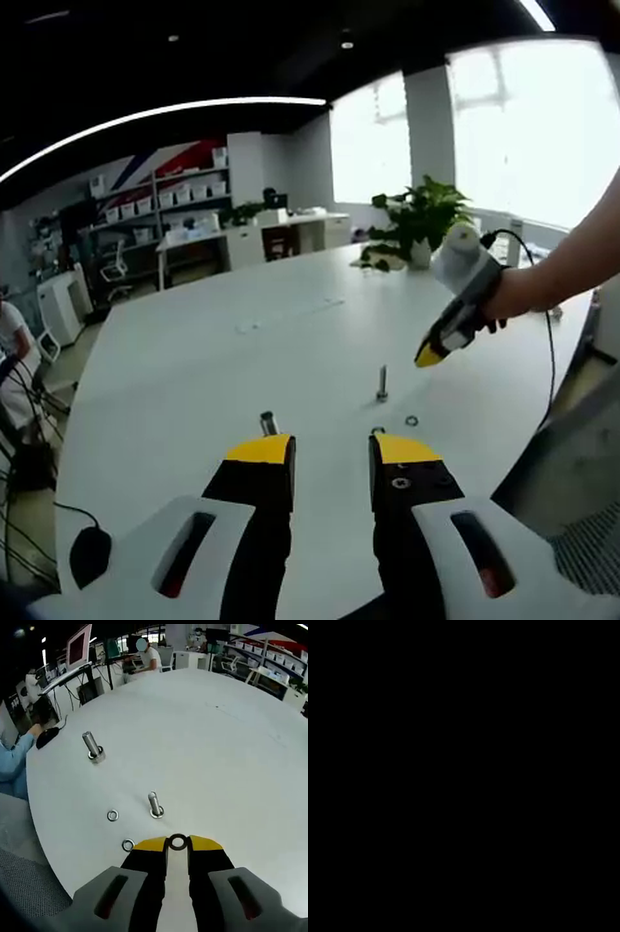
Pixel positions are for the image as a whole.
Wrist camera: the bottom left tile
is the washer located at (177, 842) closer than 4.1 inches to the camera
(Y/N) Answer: N
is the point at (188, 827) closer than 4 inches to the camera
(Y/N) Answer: N
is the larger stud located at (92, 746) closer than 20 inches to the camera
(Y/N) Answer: Y
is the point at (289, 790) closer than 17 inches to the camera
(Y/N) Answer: Y
